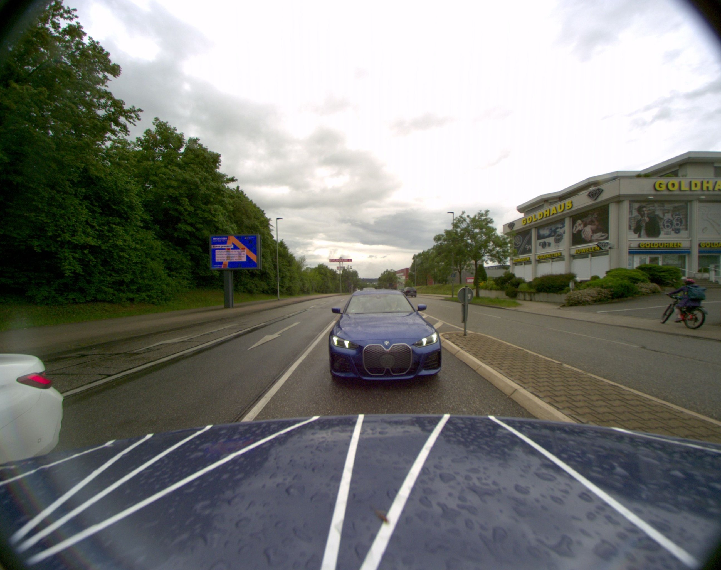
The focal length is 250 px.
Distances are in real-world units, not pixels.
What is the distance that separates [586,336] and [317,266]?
74.9 metres

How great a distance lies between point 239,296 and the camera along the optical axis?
1221 inches

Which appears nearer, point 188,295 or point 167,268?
point 167,268

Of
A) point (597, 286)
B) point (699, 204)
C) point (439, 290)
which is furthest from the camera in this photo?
point (439, 290)

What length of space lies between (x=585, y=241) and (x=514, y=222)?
11488 mm

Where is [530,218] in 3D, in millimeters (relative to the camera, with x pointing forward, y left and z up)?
(33025, -21950, 9058)

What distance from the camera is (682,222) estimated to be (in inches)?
892

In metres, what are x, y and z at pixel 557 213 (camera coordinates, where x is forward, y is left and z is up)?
(28.53, -22.07, 8.37)

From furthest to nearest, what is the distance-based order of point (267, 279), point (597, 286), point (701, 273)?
1. point (267, 279)
2. point (701, 273)
3. point (597, 286)

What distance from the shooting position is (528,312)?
1527 centimetres

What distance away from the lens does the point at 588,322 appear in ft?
37.4

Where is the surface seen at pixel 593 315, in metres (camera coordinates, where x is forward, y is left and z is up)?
(13.13, -12.00, -1.44)

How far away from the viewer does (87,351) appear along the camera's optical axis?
284 inches

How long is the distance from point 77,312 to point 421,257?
227 ft

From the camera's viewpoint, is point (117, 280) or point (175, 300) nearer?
point (117, 280)

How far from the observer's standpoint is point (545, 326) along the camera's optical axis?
1015 centimetres

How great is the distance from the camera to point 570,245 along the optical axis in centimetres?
2759

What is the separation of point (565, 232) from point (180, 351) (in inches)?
1420

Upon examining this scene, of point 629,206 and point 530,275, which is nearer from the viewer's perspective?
point 629,206

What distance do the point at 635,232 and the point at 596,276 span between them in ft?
21.7

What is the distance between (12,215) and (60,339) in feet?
20.5

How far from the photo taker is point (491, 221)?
2246cm

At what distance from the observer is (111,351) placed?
7.69m
